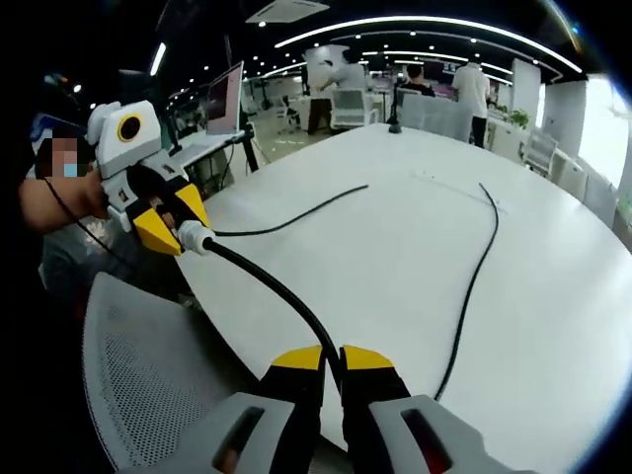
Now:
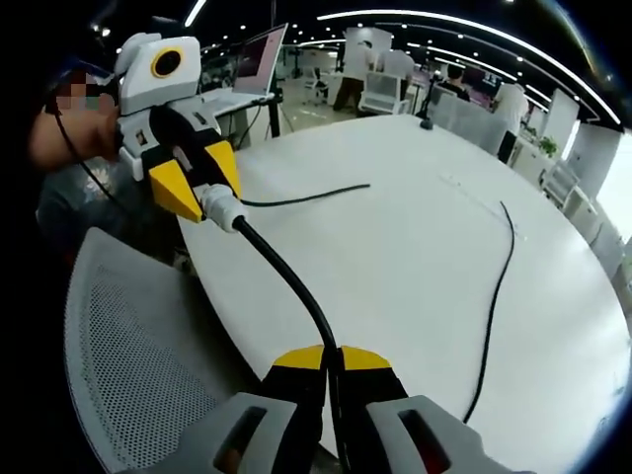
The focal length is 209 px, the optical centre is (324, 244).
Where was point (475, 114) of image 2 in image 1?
[442, 107]
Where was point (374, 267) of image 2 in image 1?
[361, 269]
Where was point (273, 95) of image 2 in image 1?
[243, 132]
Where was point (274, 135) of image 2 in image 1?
[253, 169]
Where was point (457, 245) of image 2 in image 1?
[439, 233]
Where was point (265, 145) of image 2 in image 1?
[245, 181]
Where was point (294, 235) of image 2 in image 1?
[283, 256]
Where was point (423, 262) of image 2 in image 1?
[407, 255]
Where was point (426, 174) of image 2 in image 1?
[399, 175]
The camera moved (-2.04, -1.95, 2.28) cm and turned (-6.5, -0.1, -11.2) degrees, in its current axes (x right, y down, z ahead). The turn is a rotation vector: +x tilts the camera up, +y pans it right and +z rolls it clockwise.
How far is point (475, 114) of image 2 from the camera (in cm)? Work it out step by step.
In image 1: (442, 107)
Lens distortion: too large to triangulate
Estimated depth ≈ 75.9 cm
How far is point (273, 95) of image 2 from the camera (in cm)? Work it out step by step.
In image 1: (243, 132)
Lens distortion: too large to triangulate
Estimated depth ≈ 47.2 cm
